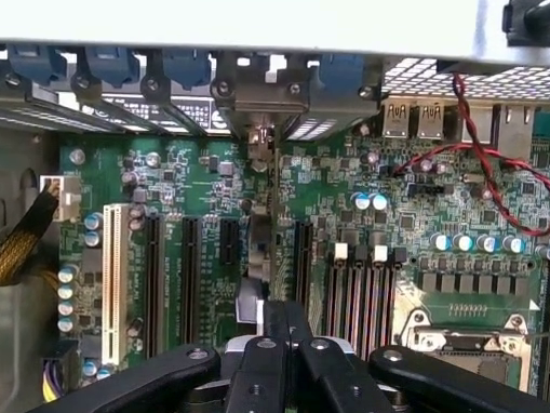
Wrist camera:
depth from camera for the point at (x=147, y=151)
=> 229 mm.
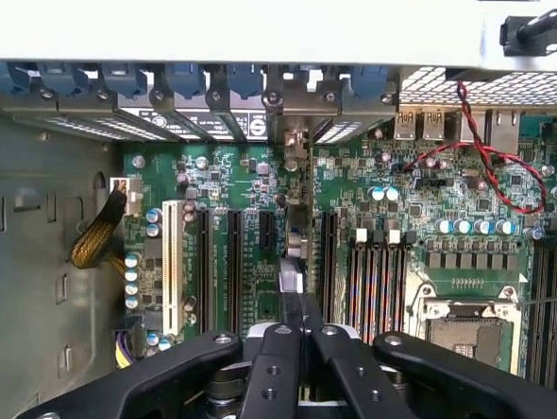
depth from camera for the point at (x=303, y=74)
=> 131 mm.
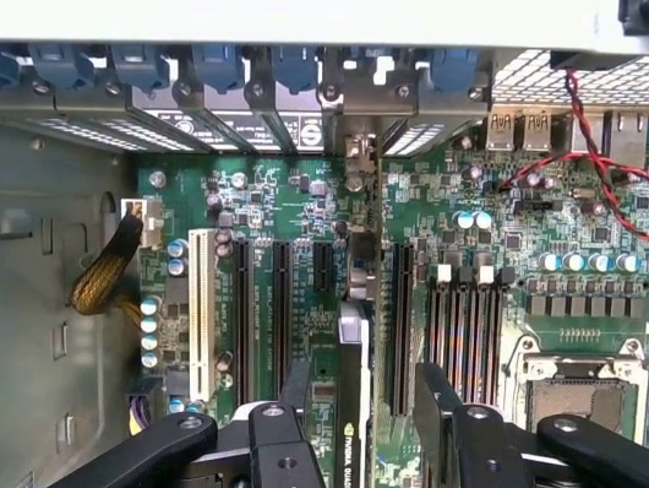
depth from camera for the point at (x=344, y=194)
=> 247 mm.
